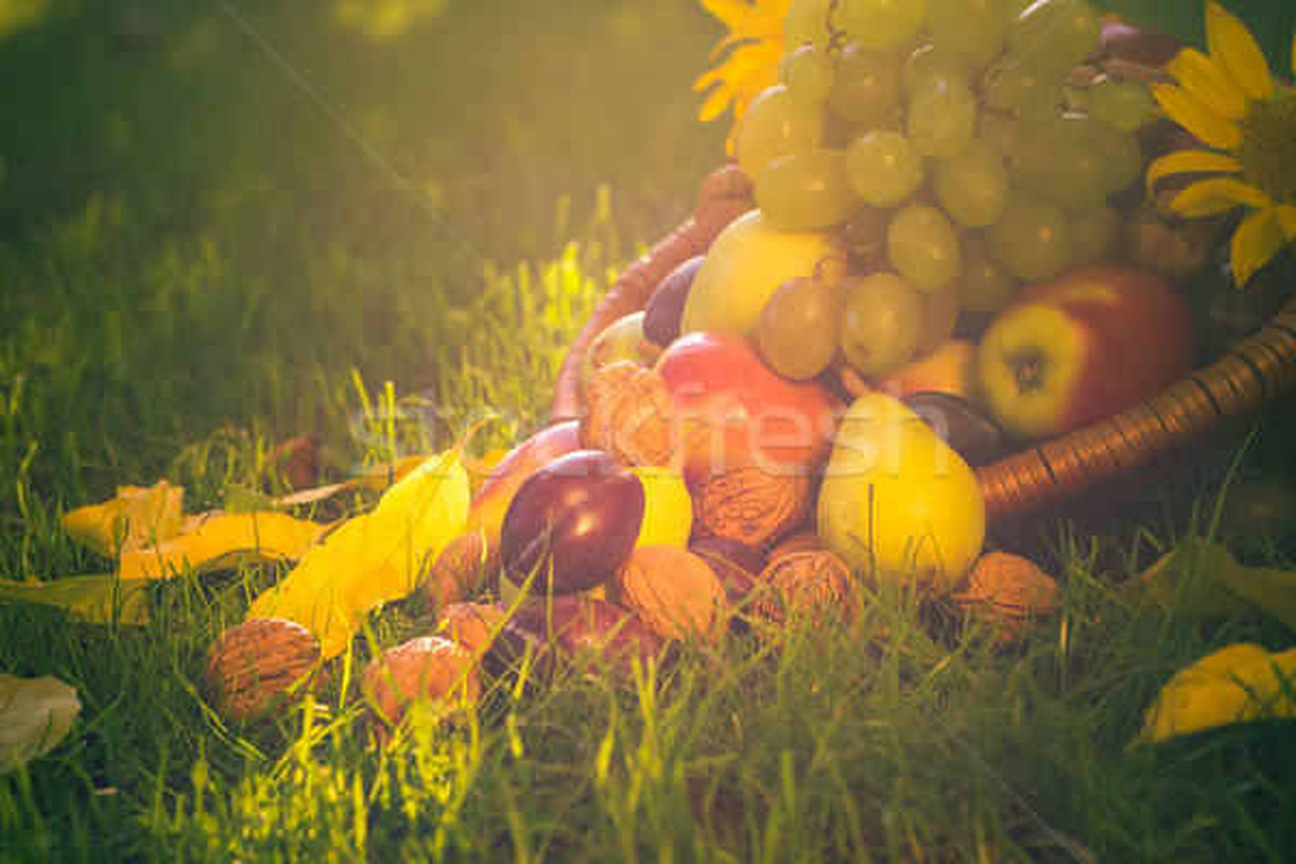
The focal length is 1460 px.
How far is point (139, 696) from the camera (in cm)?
43.5
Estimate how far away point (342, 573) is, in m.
0.47
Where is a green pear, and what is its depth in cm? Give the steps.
Pixel: (899, 500)
Edges: (852, 405), (949, 590)
Size in pixels = √((949 - 852)² + (590 - 405)²) = 209 px
Actual size ≈ 6.6 cm
Depth = focal length × actual size / size in pixels = 1460 × 6.6 / 209 = 46.1 cm
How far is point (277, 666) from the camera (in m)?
0.43
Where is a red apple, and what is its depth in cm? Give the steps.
Pixel: (1081, 348)
Edges: (981, 392), (1186, 307)
Size in pixels = √((1186 - 981)² + (392 - 307)²) = 222 px
Actual size ≈ 7.3 cm
Depth = focal length × actual size / size in pixels = 1460 × 7.3 / 222 = 48.0 cm
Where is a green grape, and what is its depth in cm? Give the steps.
Pixel: (806, 191)
Edges: (757, 193), (852, 189)
Size in pixels = √((852 - 757)² + (193 - 189)²) = 95 px
Actual size ≈ 3.2 cm
Depth = focal length × actual size / size in pixels = 1460 × 3.2 / 95 = 49.2 cm
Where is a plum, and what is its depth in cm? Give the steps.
Pixel: (573, 523)
Edges: (513, 579), (627, 469)
Size in pixels = √((627 - 513)² + (579 - 469)²) = 158 px
Actual size ≈ 4.8 cm
Depth = focal length × actual size / size in pixels = 1460 × 4.8 / 158 = 44.4 cm
